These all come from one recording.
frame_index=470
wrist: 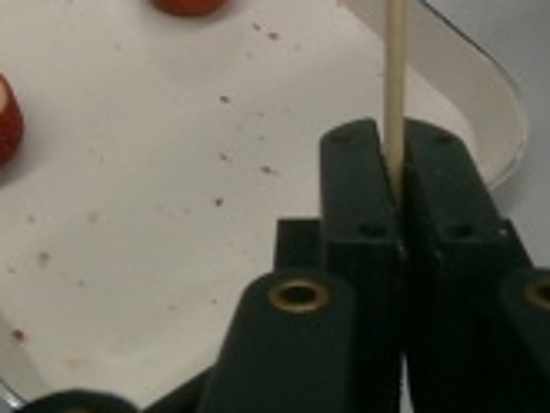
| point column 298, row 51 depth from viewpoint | 22 cm. |
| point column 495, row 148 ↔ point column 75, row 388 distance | 12 cm. |
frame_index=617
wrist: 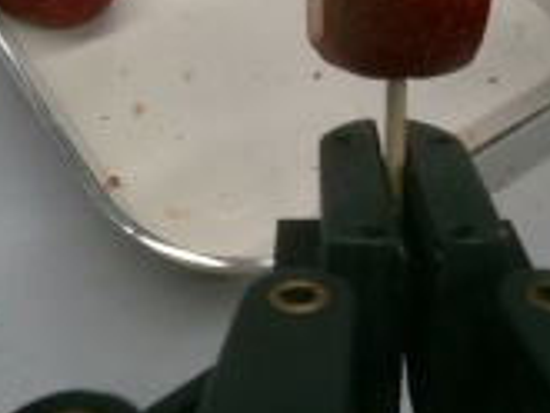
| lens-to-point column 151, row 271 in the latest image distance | 14 cm. |
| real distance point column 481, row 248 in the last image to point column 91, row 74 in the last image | 12 cm. |
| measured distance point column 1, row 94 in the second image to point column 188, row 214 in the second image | 5 cm. |
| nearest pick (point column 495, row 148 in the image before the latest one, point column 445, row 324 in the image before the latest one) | Point column 445, row 324 in the image before the latest one. |
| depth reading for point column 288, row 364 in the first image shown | 6 cm. |
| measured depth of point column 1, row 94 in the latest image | 16 cm. |
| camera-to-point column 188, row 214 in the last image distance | 15 cm. |
